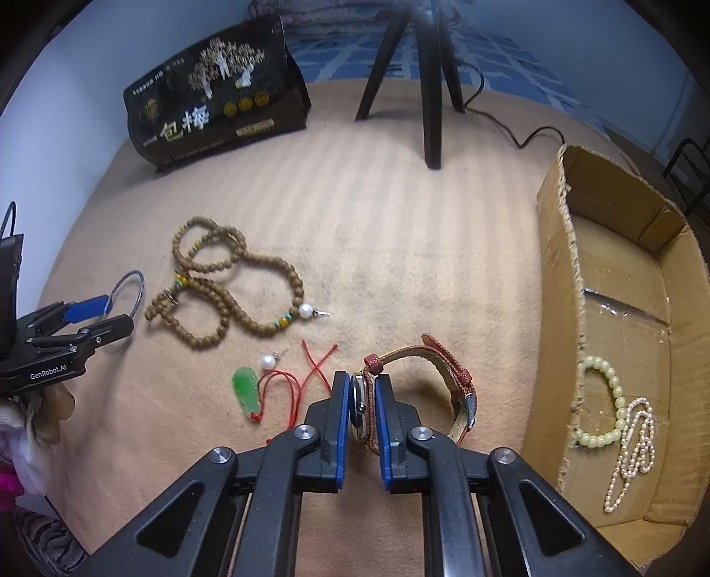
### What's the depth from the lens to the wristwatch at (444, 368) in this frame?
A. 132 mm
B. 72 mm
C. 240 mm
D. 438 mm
A

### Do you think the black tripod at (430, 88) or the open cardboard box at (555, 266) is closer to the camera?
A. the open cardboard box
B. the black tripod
A

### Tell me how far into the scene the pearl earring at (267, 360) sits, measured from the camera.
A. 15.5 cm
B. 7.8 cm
A

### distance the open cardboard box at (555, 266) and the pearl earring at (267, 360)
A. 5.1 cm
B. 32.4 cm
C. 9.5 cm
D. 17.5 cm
D

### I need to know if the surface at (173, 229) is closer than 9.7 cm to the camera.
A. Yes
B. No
B

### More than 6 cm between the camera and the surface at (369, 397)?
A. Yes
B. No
A

